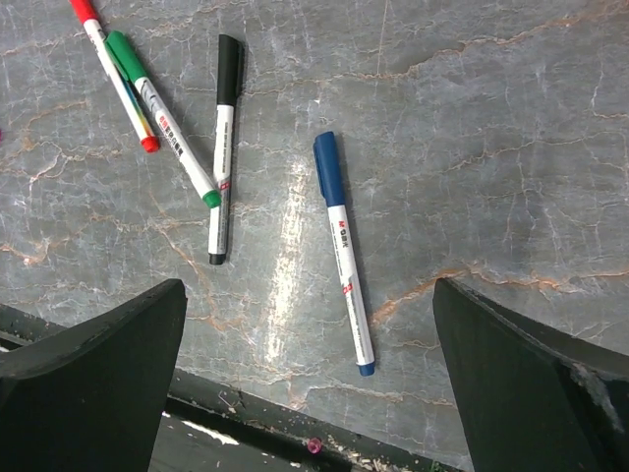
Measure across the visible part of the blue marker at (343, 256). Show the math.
Physical size: about 14.1 cm
Endpoints: (322, 134), (365, 376)
Size in pixels = sqrt((365 - 322)^2 + (376 - 134)^2) = 246 px
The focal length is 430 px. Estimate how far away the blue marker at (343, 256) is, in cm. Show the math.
Distance from the camera = focal length * physical size / size in pixels = 430 * 14.1 / 246 = 24.6 cm
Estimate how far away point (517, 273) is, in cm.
22.3
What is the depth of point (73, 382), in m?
0.08
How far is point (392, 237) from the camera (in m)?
0.24
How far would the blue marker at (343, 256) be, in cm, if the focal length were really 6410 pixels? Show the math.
Distance from the camera = focal length * physical size / size in pixels = 6410 * 14.1 / 246 = 367.4 cm
